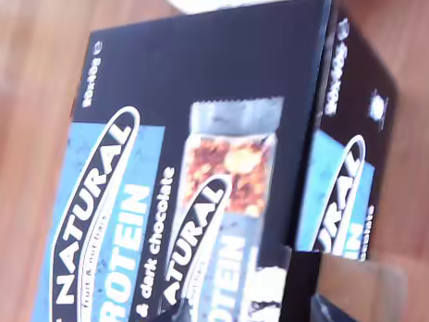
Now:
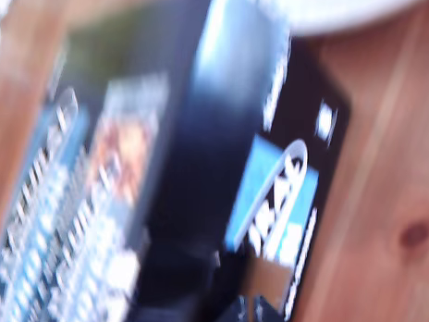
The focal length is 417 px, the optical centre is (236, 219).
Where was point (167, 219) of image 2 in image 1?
moved
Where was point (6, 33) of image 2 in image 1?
out of view
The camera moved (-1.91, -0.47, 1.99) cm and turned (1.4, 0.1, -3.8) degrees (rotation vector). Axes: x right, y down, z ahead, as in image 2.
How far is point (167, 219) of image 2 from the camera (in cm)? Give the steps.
Same point in image 1: it moved, so can't triangulate
Estimated depth ~ 13.5 cm
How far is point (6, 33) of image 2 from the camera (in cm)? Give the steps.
Same point in image 1: out of view, so can't triangulate
Estimated depth ~ 44.5 cm
